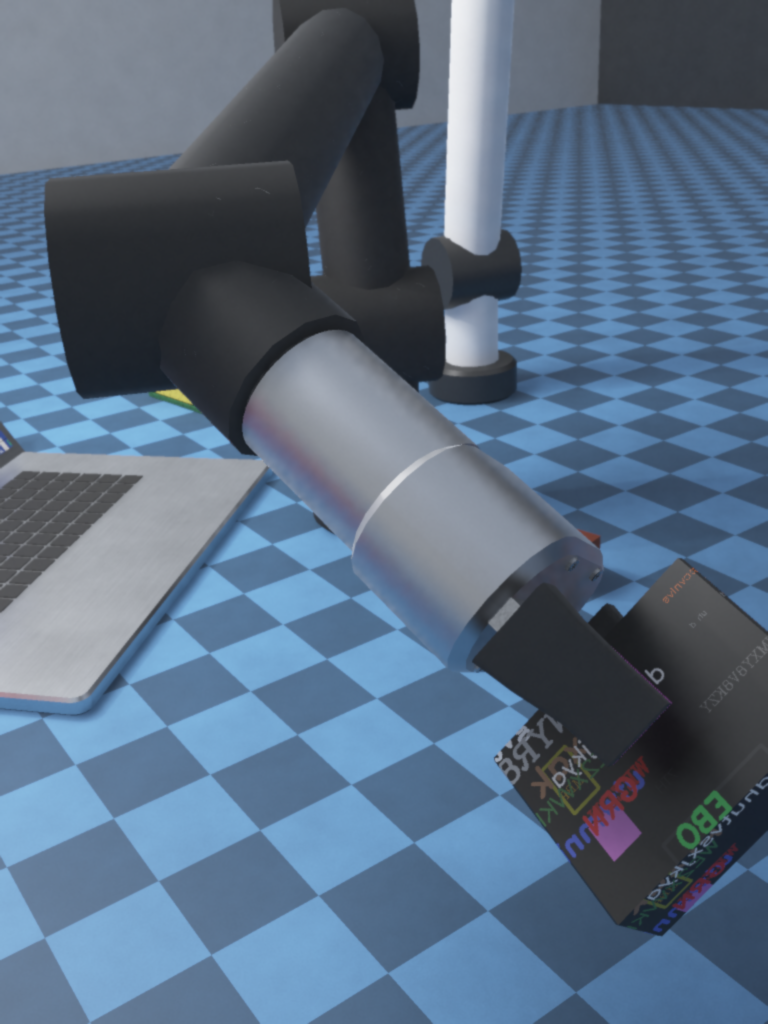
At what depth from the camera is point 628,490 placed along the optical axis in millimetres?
830

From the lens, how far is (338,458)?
0.338 metres

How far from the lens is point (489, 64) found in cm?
89.5

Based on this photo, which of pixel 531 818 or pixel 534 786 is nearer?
pixel 534 786

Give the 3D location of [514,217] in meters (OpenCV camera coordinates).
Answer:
(0.248, -0.559, 1.986)

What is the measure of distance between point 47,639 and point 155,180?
35.5 cm

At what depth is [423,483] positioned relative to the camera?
30.7 cm

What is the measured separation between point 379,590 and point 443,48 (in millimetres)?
3907

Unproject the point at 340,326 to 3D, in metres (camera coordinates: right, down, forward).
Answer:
(-0.015, -0.066, 0.370)

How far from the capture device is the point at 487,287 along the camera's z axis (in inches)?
39.16

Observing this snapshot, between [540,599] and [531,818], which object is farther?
[531,818]

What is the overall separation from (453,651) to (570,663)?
0.037m

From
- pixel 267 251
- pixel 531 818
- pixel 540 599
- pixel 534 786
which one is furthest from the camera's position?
pixel 531 818

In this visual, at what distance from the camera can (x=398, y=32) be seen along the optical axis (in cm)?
69.1

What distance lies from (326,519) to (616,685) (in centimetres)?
11.5

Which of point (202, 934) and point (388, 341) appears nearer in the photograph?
point (202, 934)

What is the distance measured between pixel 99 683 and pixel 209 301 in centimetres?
31.2

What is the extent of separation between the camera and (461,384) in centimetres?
102.1

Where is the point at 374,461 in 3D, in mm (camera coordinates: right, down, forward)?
(-3, -16, 332)

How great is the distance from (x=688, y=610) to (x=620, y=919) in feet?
0.293

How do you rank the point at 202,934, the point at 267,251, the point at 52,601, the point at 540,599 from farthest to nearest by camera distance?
1. the point at 52,601
2. the point at 202,934
3. the point at 267,251
4. the point at 540,599

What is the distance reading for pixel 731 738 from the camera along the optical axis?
0.286m

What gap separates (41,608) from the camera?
0.681 meters
